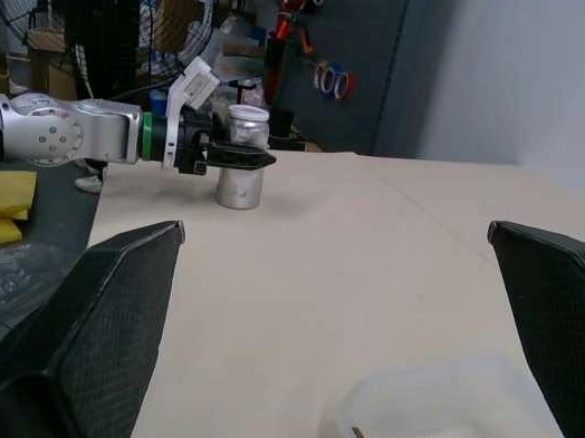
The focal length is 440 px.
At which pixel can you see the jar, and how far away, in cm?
(239, 190), 51.7 cm

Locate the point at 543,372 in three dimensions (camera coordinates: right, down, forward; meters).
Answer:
(0.045, 0.028, 0.078)

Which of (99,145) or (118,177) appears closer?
(99,145)

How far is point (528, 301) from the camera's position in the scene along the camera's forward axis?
8.4cm

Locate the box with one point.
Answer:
(440, 375)

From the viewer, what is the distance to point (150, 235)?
8.8 cm

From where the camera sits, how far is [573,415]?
0.229ft

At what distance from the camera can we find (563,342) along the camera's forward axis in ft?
0.237

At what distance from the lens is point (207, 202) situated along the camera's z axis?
1.856 ft

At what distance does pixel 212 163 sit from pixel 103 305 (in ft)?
1.394

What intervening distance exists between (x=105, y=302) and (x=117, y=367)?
0.037ft

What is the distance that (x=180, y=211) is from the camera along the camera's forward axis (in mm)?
540

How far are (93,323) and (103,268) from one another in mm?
11

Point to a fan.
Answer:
[104, 5]

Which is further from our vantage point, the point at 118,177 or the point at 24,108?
the point at 118,177

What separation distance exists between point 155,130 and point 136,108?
0.037 m

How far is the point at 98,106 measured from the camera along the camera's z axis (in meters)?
0.448

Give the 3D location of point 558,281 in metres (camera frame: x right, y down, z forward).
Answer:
(0.046, 0.011, 0.073)

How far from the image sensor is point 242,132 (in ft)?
1.581
